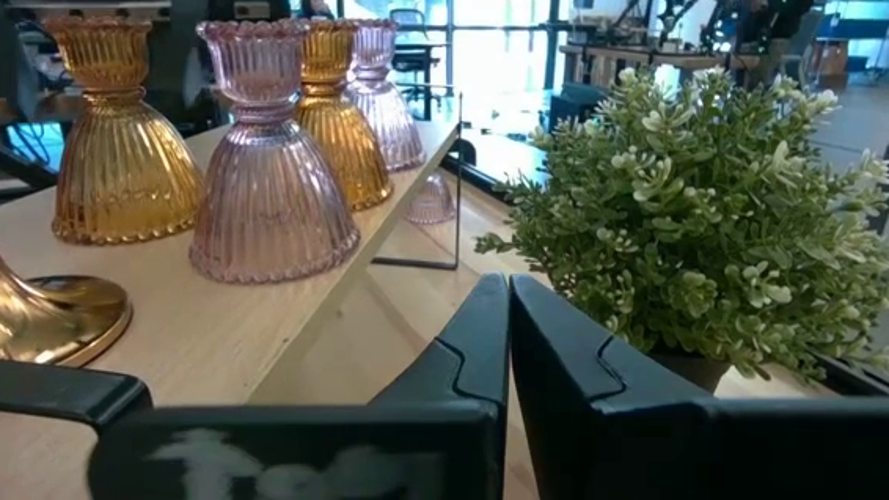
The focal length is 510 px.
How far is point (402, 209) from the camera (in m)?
0.290
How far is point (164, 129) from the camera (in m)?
0.243
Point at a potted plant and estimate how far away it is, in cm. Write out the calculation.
Location: (693, 231)
Endpoints: (576, 124), (883, 312)
Span in pixels = √((883 - 576)² + (312 - 124)²) = 360 px
Actual span ≈ 15.7 cm
Depth = focal length × actual span / span in pixels = 510 × 15.7 / 360 = 22.2 cm
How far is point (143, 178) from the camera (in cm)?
22.7
